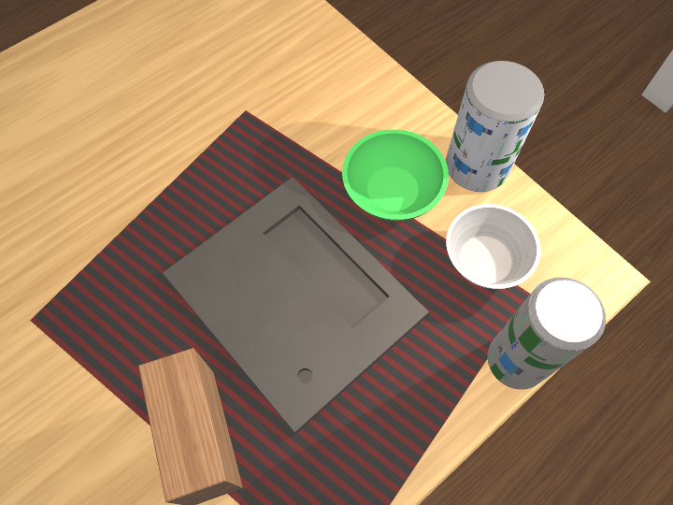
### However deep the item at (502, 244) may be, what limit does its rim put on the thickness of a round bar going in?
3 inches

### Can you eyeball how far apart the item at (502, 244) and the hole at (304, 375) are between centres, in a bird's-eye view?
8 inches

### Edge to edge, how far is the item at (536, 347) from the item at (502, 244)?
1 inch

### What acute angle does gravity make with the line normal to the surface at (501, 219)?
67°

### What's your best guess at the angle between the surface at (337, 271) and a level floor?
0°

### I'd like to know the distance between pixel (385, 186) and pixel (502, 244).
5 inches

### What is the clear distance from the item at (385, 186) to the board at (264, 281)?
1 inch

